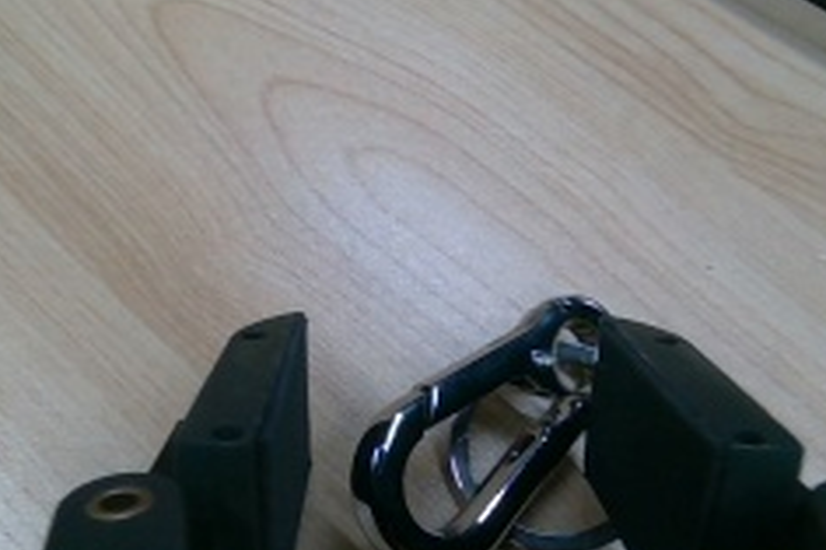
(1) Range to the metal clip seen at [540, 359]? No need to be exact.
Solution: 9 cm
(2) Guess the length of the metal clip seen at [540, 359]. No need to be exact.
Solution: 4 cm
